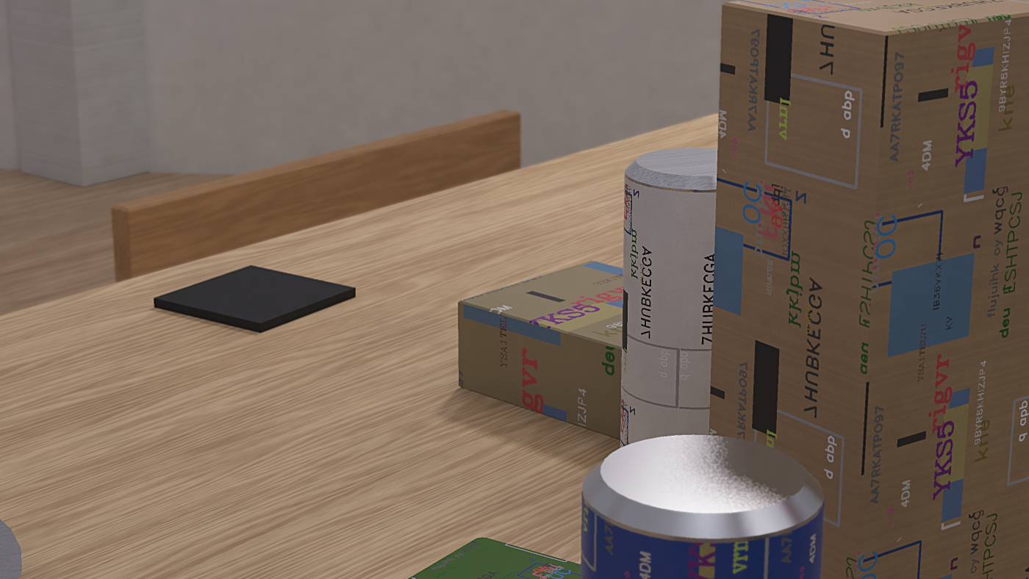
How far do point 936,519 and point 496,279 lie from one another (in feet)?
1.710

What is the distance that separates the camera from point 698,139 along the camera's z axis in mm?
1360

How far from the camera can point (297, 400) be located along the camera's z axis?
86.0cm

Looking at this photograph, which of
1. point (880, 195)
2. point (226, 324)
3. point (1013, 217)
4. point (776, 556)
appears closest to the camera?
point (776, 556)

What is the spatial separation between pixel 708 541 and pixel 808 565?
0.090 feet

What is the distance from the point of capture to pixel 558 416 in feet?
2.742

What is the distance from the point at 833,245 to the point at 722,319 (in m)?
0.052

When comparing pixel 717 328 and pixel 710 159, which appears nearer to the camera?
pixel 717 328

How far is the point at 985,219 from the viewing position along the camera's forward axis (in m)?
0.517

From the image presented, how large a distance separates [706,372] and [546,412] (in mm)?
144

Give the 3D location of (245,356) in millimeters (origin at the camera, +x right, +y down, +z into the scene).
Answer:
(-126, 32, 917)

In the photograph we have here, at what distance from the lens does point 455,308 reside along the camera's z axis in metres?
0.988

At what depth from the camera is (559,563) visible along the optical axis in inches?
27.43

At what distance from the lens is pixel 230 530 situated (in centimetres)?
72.6

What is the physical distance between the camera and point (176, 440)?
0.814m

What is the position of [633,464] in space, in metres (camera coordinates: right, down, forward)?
(0.026, 0.039, 0.433)

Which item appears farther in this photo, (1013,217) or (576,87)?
(576,87)

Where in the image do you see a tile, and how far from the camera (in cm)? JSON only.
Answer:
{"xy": [254, 298], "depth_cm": 98.7}
